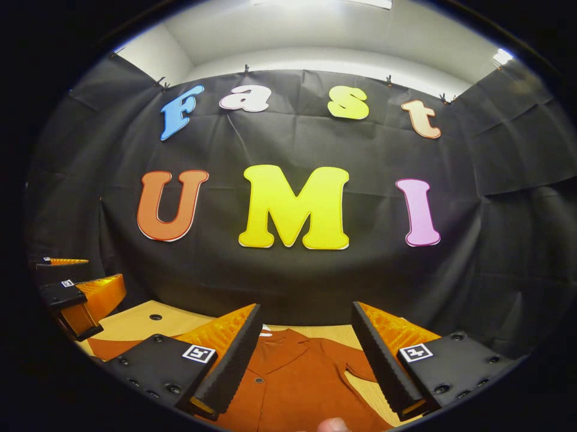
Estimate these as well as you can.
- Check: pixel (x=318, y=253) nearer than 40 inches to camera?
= Yes.
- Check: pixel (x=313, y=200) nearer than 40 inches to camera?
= Yes.
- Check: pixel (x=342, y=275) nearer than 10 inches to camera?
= No.
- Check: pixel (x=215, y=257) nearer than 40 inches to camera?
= Yes.
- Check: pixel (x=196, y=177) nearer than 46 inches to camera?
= Yes.
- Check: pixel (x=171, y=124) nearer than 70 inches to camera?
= Yes.
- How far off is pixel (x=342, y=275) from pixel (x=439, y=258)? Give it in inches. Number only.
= 17.1
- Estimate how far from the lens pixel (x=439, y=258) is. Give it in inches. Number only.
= 23.3
